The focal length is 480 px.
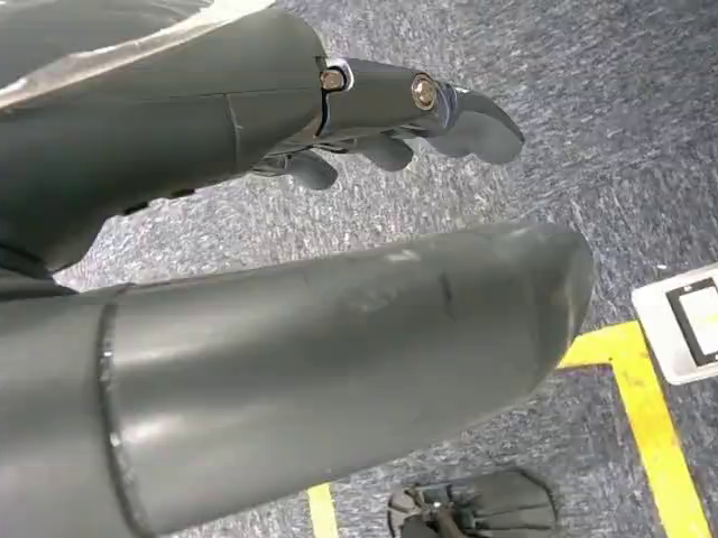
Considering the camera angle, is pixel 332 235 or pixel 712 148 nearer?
pixel 712 148

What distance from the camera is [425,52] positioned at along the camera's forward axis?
793 millimetres

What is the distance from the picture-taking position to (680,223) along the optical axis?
1.861ft

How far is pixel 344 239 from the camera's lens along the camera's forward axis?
0.82m

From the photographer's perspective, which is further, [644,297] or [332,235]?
[332,235]

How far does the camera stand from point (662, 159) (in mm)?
588

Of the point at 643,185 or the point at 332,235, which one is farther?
the point at 332,235

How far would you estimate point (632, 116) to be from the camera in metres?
0.61

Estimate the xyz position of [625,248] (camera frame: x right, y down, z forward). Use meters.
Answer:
(0.341, -0.027, 0.596)

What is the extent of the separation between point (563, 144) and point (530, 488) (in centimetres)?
46.6

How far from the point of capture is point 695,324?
54.4 centimetres

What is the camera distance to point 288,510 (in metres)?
0.80

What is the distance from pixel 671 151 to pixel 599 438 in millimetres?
374

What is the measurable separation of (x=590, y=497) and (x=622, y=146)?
1.485 ft

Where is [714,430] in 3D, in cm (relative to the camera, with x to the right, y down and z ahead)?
(40.7, 18.6, 52.3)

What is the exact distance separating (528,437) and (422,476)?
0.17 meters

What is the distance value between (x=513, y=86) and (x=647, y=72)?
17.8cm

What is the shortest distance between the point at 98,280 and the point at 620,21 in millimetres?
1157

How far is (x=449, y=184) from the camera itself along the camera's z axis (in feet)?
2.42

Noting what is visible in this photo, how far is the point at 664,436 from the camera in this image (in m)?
0.55

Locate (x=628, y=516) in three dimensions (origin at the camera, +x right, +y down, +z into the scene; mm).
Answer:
(325, 299, 555)
